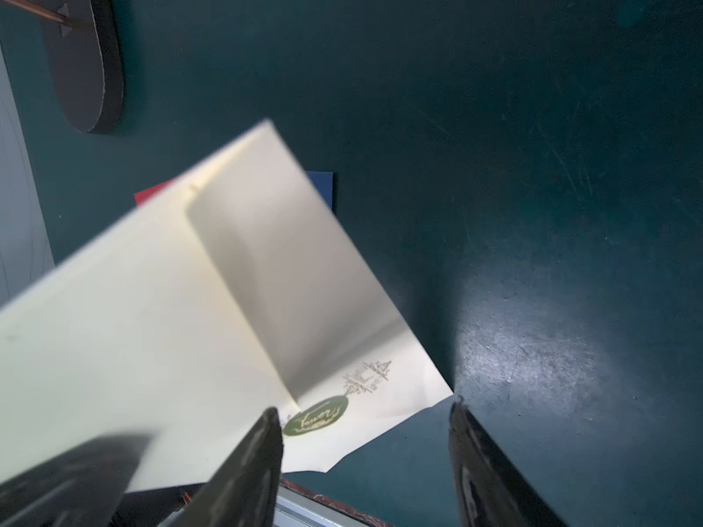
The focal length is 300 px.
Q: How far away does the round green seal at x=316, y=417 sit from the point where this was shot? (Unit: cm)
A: Around 14.0 centimetres.
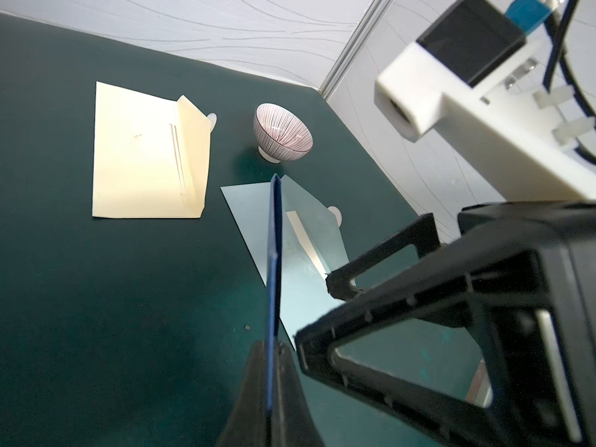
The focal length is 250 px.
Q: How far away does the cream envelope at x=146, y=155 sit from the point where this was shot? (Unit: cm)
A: Around 32.9 centimetres.
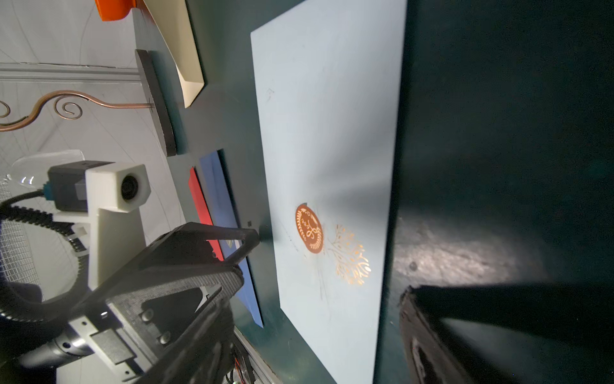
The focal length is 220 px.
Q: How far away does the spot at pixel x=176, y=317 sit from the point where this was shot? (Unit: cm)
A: Around 15.8 centimetres.
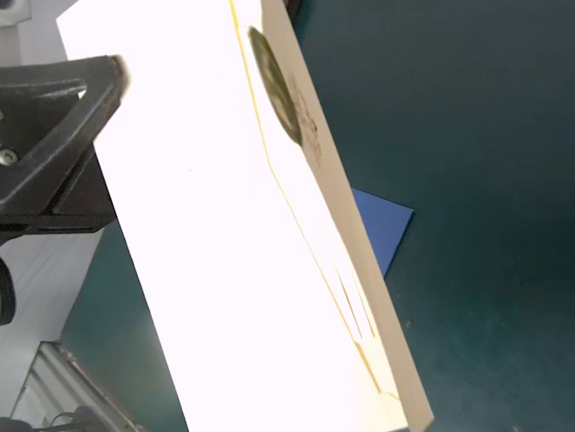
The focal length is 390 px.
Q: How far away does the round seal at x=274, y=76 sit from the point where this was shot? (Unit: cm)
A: Around 15.7 centimetres.
